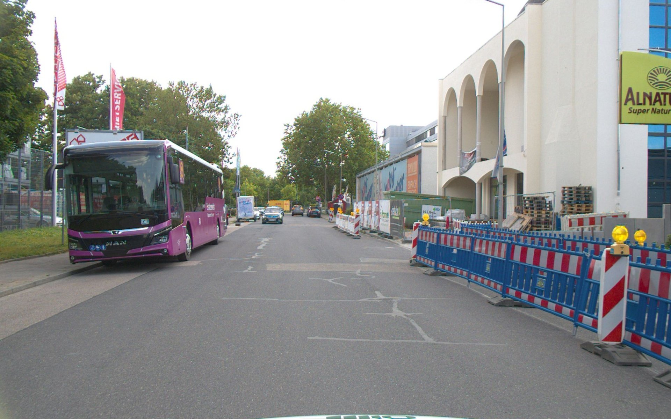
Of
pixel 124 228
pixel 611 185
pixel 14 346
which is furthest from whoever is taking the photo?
pixel 611 185

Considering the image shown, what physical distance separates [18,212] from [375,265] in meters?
20.6

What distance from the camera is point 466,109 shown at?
47.1 meters

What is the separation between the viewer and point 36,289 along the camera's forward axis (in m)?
11.4

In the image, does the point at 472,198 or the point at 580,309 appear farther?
the point at 472,198

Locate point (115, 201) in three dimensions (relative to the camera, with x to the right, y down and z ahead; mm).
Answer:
(-6561, -127, 16403)

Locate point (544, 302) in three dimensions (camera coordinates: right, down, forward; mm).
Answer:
(3072, 1382, 8510)

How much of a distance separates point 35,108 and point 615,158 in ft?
72.9

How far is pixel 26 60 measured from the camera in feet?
52.0

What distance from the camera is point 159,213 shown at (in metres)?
14.1

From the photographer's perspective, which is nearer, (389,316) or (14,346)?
(14,346)

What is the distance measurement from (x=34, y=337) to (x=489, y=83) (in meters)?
43.0

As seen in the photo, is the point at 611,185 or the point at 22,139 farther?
the point at 611,185

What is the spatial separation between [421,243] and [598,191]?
12311mm

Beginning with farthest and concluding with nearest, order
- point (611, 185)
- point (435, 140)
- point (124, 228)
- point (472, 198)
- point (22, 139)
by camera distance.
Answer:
point (435, 140) > point (472, 198) > point (611, 185) > point (22, 139) > point (124, 228)

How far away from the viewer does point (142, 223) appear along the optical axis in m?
13.9

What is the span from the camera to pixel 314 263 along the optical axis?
1494cm

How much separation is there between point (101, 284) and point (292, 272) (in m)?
3.98

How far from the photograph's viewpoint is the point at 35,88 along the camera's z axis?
16856 mm

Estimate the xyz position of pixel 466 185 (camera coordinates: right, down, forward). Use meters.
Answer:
(10.46, -1.65, 47.12)

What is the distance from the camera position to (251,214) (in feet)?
194

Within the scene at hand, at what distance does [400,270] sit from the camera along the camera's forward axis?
45.4ft

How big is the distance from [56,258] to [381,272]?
32.0 ft
